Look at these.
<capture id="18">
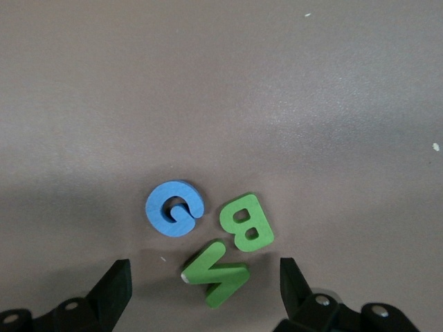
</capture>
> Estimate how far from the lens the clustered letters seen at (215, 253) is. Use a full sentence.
The clustered letters seen at (215, 253) have a depth from the camera of 15.2 centimeters.
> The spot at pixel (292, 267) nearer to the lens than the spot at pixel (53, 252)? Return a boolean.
True
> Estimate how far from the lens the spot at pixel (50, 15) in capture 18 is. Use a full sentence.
From where the picture was taken, the spot at pixel (50, 15) in capture 18 is about 15.4 centimeters away.
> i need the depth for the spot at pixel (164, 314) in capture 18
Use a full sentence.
Seen from the camera, the spot at pixel (164, 314) in capture 18 lies at a depth of 16.2 centimeters.
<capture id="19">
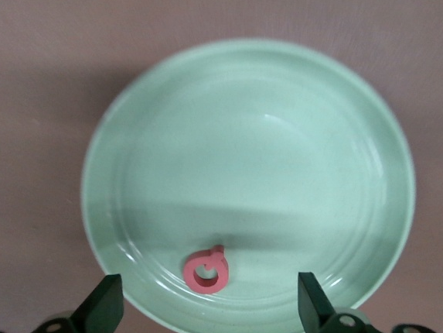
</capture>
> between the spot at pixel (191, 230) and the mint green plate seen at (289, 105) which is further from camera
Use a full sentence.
Of the spot at pixel (191, 230) and the mint green plate seen at (289, 105), the more distant from the viewpoint is the spot at pixel (191, 230).
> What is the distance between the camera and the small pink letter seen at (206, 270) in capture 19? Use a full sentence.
Relative to the camera, the small pink letter seen at (206, 270) in capture 19 sits at a depth of 20.6 centimeters.
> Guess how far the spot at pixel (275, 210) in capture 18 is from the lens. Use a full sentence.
The spot at pixel (275, 210) in capture 18 appears at a camera distance of 15.9 centimeters.
